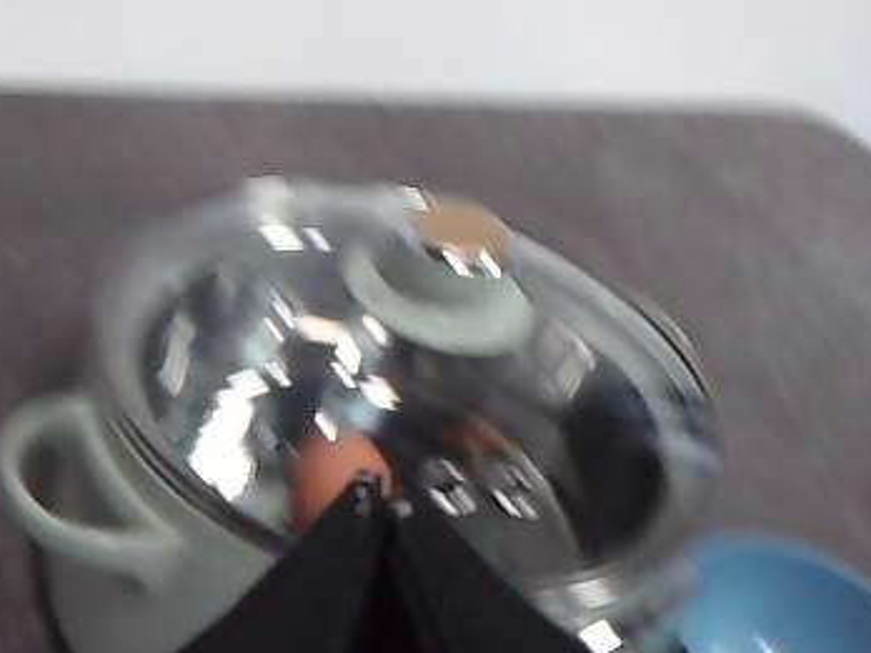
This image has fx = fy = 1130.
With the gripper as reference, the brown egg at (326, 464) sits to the left.
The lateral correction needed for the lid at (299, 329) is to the left.
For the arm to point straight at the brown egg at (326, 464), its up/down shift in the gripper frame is 6.2in down.
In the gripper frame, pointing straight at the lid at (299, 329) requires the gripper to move down.
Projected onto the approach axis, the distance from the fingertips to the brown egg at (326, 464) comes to 11.3in.
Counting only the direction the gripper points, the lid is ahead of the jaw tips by 13.2in.
